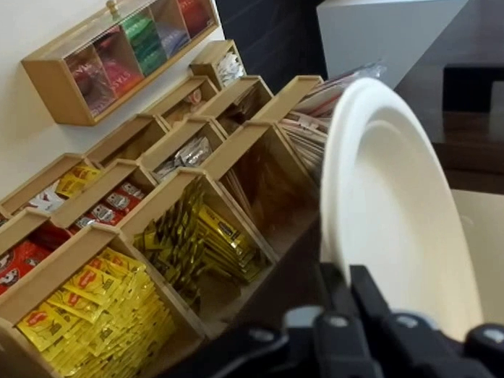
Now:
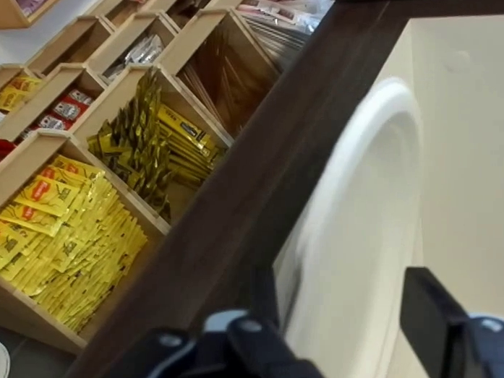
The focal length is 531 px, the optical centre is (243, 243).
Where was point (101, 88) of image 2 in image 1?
[151, 185]
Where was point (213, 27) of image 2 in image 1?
[257, 138]
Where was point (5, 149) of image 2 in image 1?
[60, 236]
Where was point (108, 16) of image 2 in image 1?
[164, 115]
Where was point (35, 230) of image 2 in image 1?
[77, 315]
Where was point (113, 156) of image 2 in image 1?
[155, 252]
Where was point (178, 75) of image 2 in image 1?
[220, 180]
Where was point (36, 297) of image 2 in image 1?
[70, 377]
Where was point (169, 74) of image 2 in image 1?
[213, 180]
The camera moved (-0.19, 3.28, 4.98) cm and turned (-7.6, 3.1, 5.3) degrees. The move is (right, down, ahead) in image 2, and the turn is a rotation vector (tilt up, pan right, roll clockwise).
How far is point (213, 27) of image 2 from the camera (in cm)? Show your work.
Match in image 1: (257, 138)
Lens distortion: small
Corrected for the turn = (257, 138) rotated by (7.6, -3.1, -5.3) degrees = (215, 63)
Disparity in y = 63 - 27 = 36 px
Pixels from centre = 63 - 243 = -180 px
Depth = (focal length * move down - pixels from centre * move ahead) / disparity = (531 * 3.28 - (-180) * 4.98) / 36 = (1741.68 - (-896.4)) / 36 = 2638.08 / 36 = 73.3 cm
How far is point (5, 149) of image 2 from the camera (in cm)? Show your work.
Match in image 1: (60, 236)
Lens distortion: small
Corrected for the turn = (60, 236) rotated by (7.6, -3.1, -5.3) degrees = (22, 183)
Disparity in y = 183 - 149 = 34 px
Pixels from centre = 183 - 243 = -60 px
Depth = (focal length * move down - pixels from centre * move ahead) / disparity = (531 * 3.28 - (-60) * 4.98) / 34 = (1741.68 - (-298.8)) / 34 = 2040.48 / 34 = 60.0 cm
